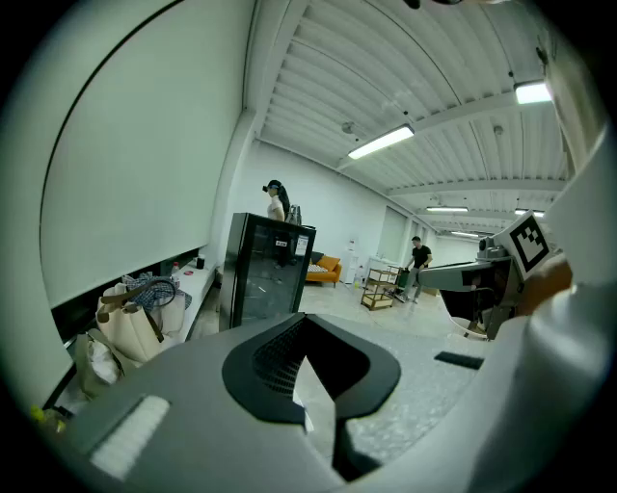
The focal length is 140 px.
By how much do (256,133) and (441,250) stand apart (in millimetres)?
7378

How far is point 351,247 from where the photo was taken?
3798 mm

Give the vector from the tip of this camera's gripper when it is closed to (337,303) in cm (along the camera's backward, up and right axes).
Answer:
(-221.3, -98.0, 52.4)

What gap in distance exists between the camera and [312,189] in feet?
10.49

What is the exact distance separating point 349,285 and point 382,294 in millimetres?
947

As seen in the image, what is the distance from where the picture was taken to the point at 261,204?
2.85 meters

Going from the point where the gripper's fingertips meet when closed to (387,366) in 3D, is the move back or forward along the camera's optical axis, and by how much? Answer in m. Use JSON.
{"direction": "back", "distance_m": 0.064}

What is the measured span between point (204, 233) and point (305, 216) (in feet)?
6.97

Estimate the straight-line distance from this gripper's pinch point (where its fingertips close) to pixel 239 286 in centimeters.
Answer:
59.5

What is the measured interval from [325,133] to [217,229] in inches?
95.92

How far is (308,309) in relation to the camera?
1.93 metres

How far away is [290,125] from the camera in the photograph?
2239mm

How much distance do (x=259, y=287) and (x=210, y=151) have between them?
1.38 metres

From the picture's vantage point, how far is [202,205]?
1308 millimetres

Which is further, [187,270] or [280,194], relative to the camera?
[280,194]

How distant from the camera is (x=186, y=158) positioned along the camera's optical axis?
77.4cm

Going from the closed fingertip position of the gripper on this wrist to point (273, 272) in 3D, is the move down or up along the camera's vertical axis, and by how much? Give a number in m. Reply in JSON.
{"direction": "down", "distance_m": 0.095}

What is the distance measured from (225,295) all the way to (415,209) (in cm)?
607.7

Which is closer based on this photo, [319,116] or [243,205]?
[319,116]

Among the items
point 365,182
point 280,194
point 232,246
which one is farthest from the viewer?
point 365,182

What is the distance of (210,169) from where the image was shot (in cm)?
126.0

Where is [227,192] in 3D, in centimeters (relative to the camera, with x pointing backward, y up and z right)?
(-167.0, 64.9, -101.1)

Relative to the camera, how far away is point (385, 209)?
415.3 cm

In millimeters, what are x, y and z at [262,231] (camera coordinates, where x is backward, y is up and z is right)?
(-618, 49, -190)

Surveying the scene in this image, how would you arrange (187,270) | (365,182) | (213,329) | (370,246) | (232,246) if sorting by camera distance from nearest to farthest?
(232,246), (213,329), (187,270), (365,182), (370,246)

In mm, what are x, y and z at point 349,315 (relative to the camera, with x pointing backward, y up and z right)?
(-1986, -1082, 640)
